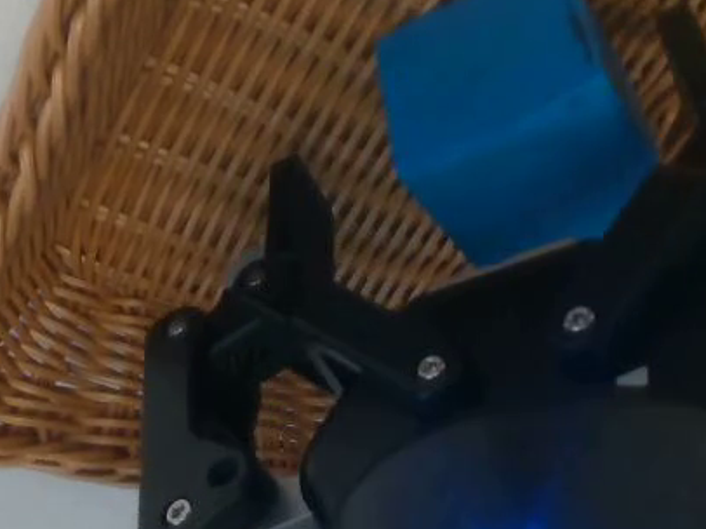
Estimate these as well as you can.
Question: So is the surface at <59, 188> further from the camera than 580 millimetres, would you say? Return a boolean.
Answer: false

Question: How much distance separates the camera from the blue cube at <512, 129>? Answer in a sentence.
Answer: Seen from the camera, the blue cube at <512, 129> lies at a depth of 222 millimetres.

Question: Please estimate how far the surface at <49, 56> lies from the blue cube at <512, 129>. Answer in a sentence.
Answer: A string stretched from the surface at <49, 56> to the blue cube at <512, 129> would measure 96 millimetres.

Question: Say how far the surface at <59, 188> is from the surface at <4, 258>. Answer in a sentence.
Answer: A string stretched from the surface at <59, 188> to the surface at <4, 258> would measure 26 millimetres.

Question: Find the depth of the surface at <49, 56>. Answer in a sentence.
Answer: The distance between the lens and the surface at <49, 56> is 212 millimetres.

Question: What's the z-distance of the surface at <98, 241> from the camera? Tell me briefly.
Answer: The depth of the surface at <98, 241> is 320 millimetres.

Question: Pick the nearer of the surface at <2, 249> and the surface at <193, 147>. Answer in a sentence.
Answer: Of the surface at <2, 249> and the surface at <193, 147>, the shallower in depth is the surface at <2, 249>.

Question: What's the depth of the surface at <4, 258> in this frame? Answer in a sentence.
Answer: Measured from the camera, the surface at <4, 258> is 255 millimetres away.

